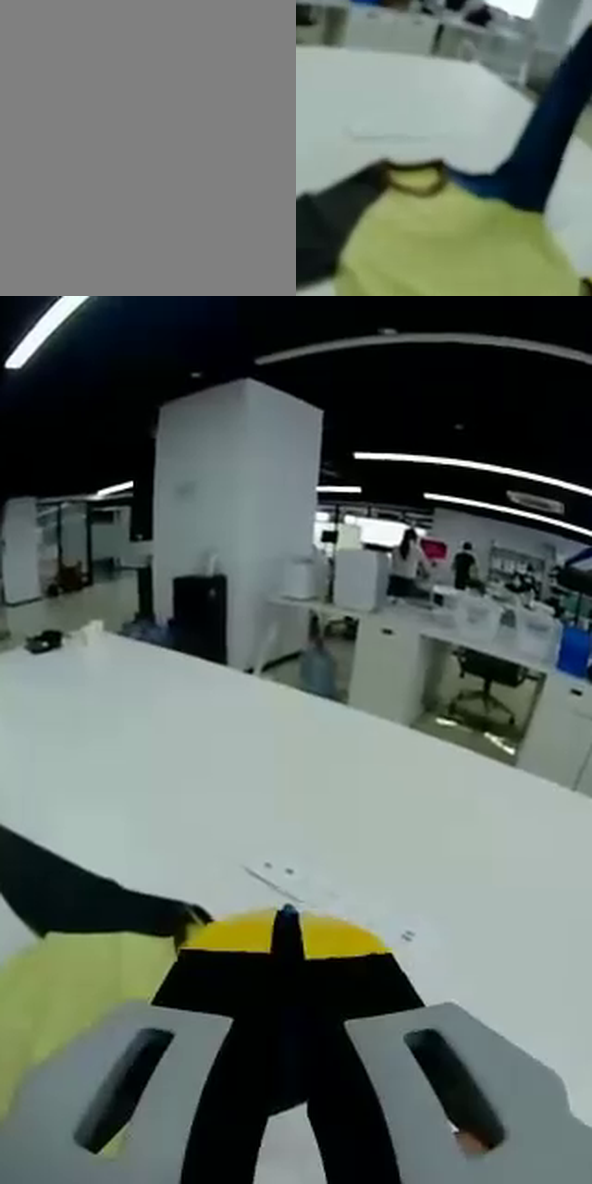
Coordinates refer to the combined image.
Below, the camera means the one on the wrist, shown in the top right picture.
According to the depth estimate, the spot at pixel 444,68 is 119.1 cm from the camera.
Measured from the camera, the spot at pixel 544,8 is 427.8 cm away.
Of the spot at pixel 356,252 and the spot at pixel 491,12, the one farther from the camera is the spot at pixel 491,12.
